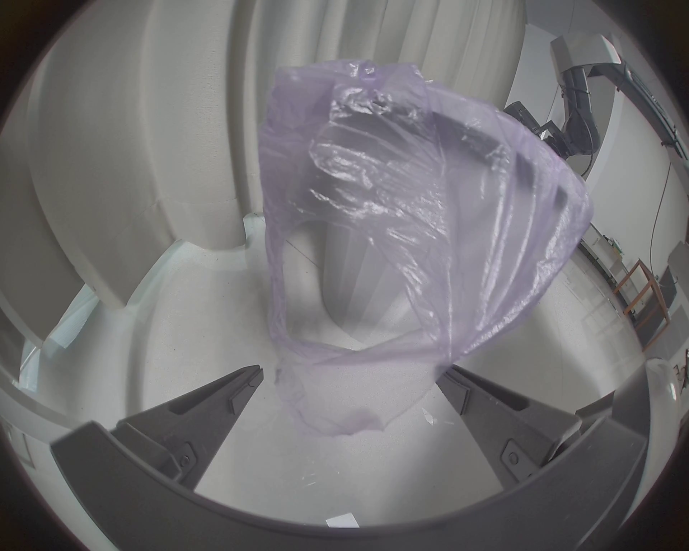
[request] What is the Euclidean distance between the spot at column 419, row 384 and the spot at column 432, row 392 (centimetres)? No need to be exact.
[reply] approximately 2 cm
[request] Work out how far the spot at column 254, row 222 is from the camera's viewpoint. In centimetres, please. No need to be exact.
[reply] approximately 35 cm
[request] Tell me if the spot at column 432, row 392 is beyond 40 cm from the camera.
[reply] no
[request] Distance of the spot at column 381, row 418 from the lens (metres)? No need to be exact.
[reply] approximately 0.17 m
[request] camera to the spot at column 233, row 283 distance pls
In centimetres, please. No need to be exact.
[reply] approximately 25 cm
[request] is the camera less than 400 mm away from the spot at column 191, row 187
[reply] yes
